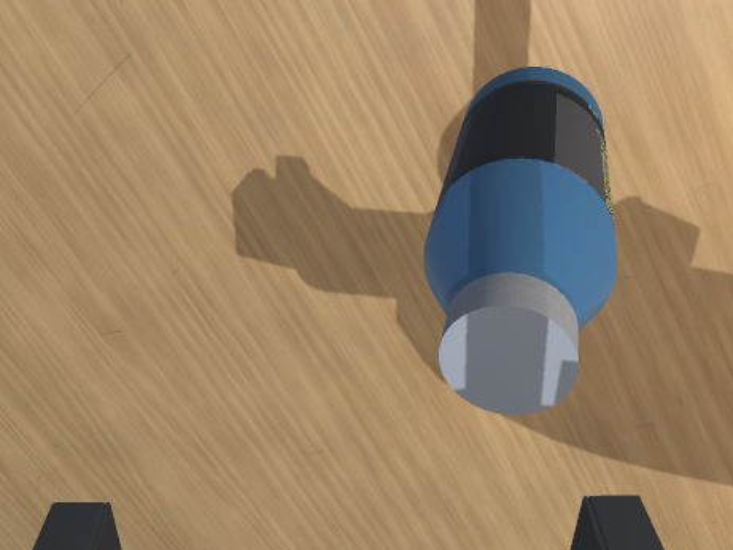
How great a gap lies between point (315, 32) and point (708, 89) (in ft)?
0.447

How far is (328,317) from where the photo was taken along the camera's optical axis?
0.344 meters

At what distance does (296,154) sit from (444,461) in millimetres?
167

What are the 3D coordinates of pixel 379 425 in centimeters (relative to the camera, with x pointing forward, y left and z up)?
(37.2, -0.6, -7.1)

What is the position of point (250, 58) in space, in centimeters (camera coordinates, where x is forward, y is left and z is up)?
(28.7, 4.4, 8.2)

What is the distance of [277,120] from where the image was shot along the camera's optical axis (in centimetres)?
29.8

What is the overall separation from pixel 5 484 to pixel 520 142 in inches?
15.66

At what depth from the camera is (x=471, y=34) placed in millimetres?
265

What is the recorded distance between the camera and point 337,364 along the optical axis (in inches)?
14.09

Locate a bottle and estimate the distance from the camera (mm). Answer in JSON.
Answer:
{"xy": [522, 240], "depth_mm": 180}

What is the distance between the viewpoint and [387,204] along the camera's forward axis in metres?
0.307

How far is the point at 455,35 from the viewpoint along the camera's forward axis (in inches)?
10.47

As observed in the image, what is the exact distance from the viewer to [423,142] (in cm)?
29.0

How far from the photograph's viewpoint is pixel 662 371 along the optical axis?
0.321 m
